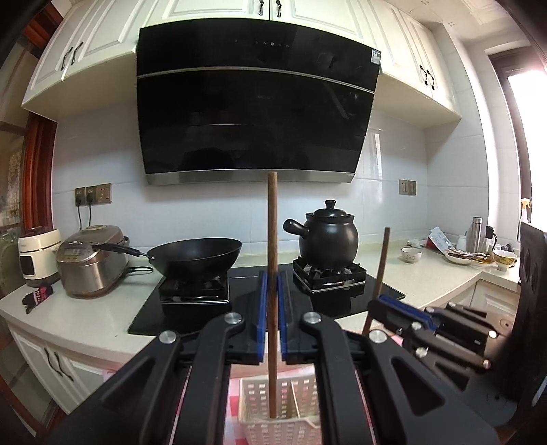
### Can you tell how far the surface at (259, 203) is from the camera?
37.2 inches.

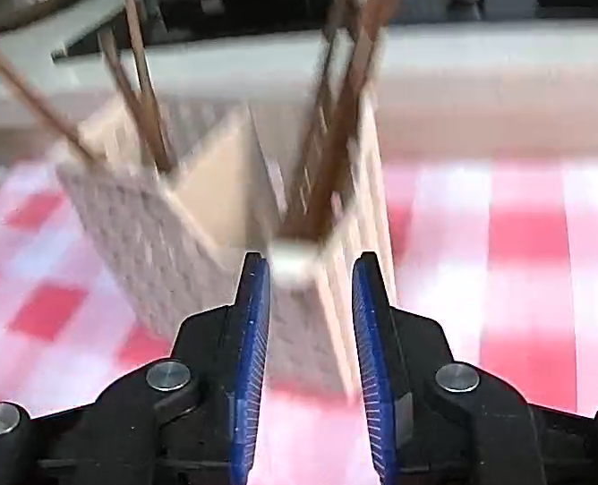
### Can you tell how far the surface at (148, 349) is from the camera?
13.9 inches.

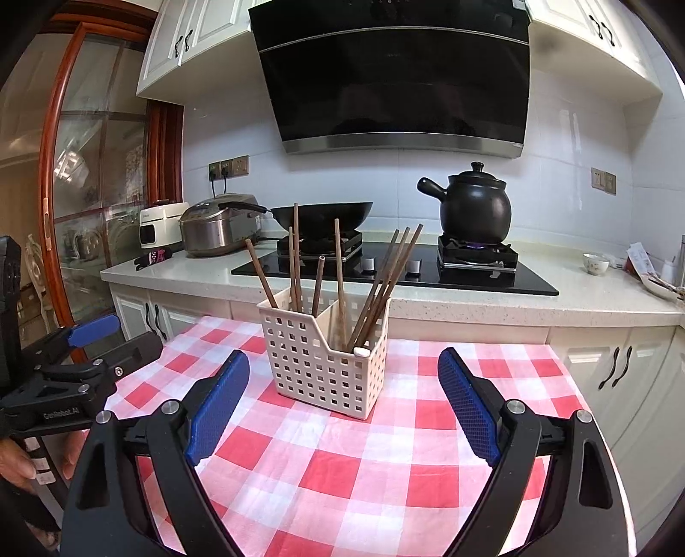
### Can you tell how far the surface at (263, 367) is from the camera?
16.8 inches.

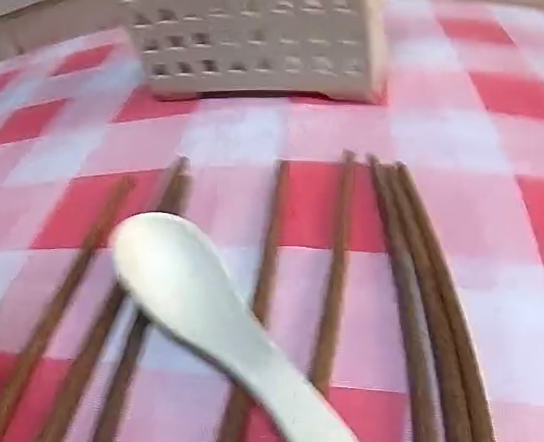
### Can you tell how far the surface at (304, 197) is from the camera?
8.5 inches.

